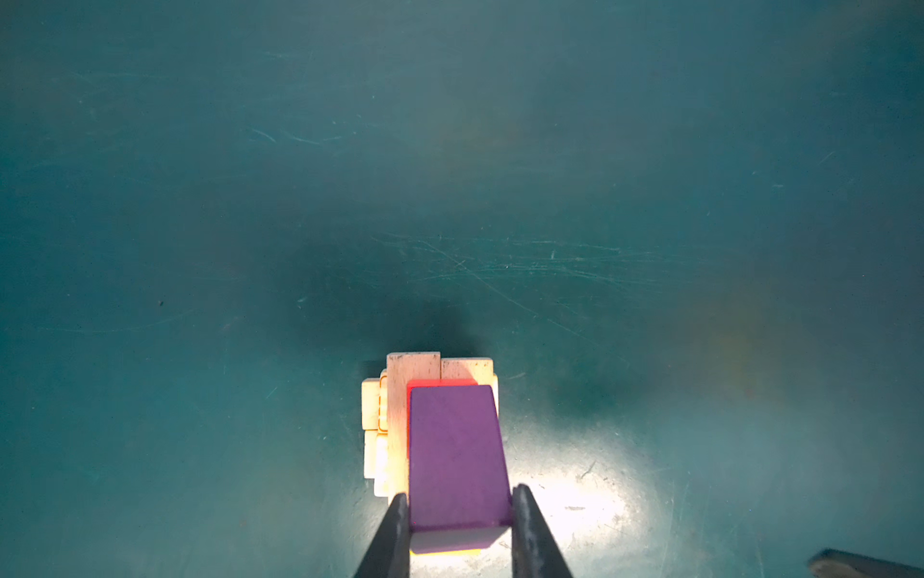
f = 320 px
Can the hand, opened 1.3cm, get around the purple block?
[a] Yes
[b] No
[b] No
